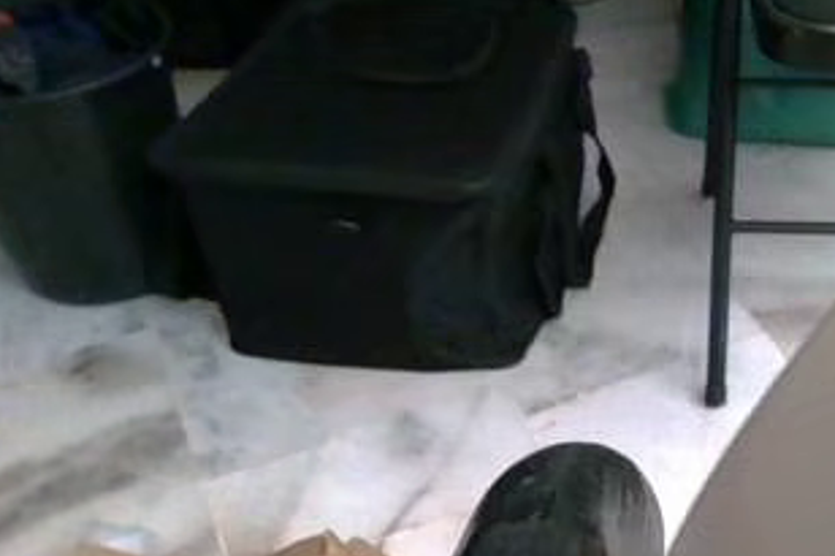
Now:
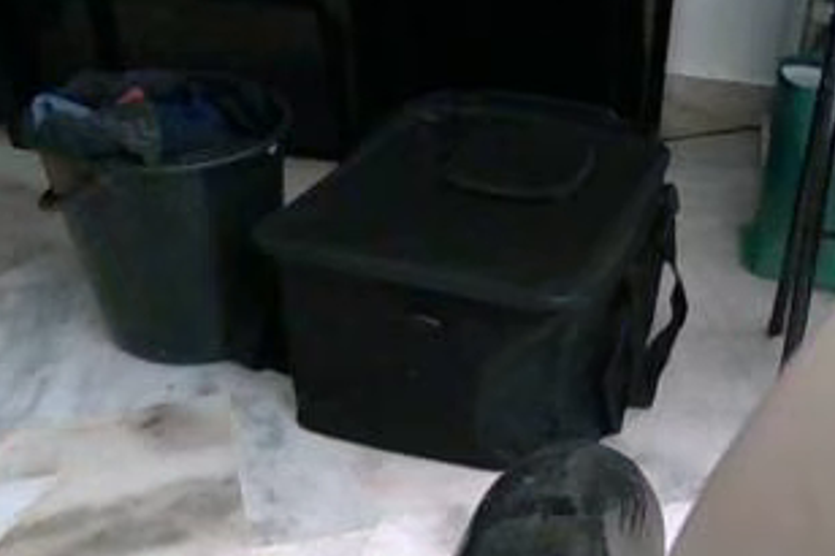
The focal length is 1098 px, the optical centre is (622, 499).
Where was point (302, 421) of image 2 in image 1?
[235, 346]
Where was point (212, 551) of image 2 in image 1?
[162, 490]
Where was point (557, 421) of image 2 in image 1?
[494, 313]
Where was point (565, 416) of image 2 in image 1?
[502, 306]
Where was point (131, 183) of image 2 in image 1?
[12, 116]
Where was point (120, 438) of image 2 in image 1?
[52, 386]
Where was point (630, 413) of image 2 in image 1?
[569, 294]
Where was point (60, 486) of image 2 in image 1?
out of view
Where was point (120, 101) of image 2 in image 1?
out of view
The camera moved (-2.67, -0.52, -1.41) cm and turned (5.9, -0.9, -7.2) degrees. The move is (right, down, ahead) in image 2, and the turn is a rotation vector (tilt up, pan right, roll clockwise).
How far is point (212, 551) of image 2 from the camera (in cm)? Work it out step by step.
In image 1: (162, 490)
Lens distortion: small
Without the rotation = (162, 490) rotated by (-5.9, 0.9, 7.2) degrees = (179, 546)
Parallax in x = 179 − 212 = -33 px
Pixels from centre = 179 − 622 = -443 px
Depth = (focal length × move right − pixels from centre × move ahead) ÷ parallax = (1098 × (-2.67) − (-443) × (-1.41)) ÷ (-33) = (-2931.66 − 624.63) ÷ (-33) = -3556.29 ÷ (-33) = 107.8 cm
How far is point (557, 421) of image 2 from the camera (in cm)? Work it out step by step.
In image 1: (494, 313)
Lens distortion: small
Without the rotation = (494, 313) rotated by (-5.9, 0.9, 7.2) degrees = (530, 414)
Parallax in x = 530 − 557 = -27 px
Pixels from centre = 530 − 622 = -92 px
Depth = (focal length × move right − pixels from centre × move ahead) ÷ parallax = (1098 × (-2.67) − (-92) × (-1.41)) ÷ (-27) = (-2931.66 − 129.72) ÷ (-27) = -3061.38 ÷ (-27) = 113.4 cm
